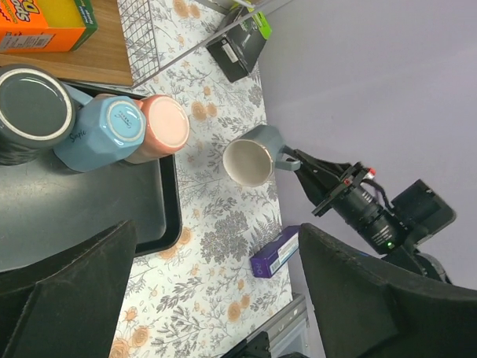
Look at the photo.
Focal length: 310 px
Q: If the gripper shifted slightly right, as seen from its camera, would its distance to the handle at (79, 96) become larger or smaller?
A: Larger.
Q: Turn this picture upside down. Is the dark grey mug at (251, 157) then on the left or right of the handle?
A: Left.
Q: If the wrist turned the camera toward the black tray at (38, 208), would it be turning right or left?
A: Left.
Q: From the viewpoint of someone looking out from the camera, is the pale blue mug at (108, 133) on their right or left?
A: Left.
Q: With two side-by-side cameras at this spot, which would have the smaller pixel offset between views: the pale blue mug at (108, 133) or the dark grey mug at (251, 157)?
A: The dark grey mug.
